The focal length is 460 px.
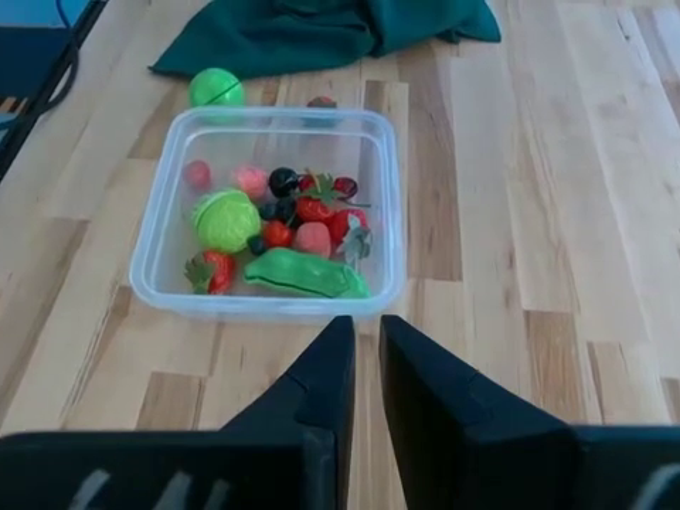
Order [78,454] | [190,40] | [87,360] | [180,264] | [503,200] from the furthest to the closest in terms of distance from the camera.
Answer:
[190,40], [503,200], [180,264], [87,360], [78,454]

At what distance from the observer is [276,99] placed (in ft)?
1.50

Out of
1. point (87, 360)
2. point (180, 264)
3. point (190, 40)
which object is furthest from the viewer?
point (190, 40)

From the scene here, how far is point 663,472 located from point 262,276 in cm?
30.1

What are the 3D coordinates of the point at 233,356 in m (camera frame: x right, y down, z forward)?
(-0.075, 0.071, 0.322)

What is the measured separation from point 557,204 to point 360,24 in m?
0.27

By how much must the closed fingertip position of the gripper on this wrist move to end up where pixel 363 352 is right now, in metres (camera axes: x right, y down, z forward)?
(0.009, 0.049, 0.217)

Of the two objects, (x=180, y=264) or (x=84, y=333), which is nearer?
(x=84, y=333)

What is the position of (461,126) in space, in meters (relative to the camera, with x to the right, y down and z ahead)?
(0.116, -0.123, 0.445)

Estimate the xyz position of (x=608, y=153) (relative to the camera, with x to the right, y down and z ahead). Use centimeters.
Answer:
(24.9, -9.4, 43.3)

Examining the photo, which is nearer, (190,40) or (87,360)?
(87,360)

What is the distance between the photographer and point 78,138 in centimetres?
42.3

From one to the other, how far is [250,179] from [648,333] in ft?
1.06

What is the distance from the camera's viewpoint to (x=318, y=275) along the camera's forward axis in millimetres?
325

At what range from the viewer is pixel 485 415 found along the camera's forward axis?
61 millimetres

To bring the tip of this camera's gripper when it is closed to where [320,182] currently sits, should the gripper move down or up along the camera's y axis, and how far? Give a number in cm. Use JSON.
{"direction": "up", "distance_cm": 7.7}

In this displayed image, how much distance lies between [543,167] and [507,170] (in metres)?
0.03

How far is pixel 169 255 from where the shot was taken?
359 mm

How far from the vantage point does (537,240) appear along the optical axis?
0.38 metres

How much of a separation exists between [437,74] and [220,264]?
0.31 meters

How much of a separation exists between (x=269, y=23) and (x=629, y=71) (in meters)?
0.39

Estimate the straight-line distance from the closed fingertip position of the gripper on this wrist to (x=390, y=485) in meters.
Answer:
0.21

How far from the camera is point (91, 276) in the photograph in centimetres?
35.0

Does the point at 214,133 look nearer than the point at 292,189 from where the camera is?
No

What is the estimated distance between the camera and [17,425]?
0.963 feet

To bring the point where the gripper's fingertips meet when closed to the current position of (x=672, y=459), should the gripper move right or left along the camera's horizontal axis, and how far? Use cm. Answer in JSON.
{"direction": "right", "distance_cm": 1.9}

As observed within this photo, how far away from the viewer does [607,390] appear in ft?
1.05
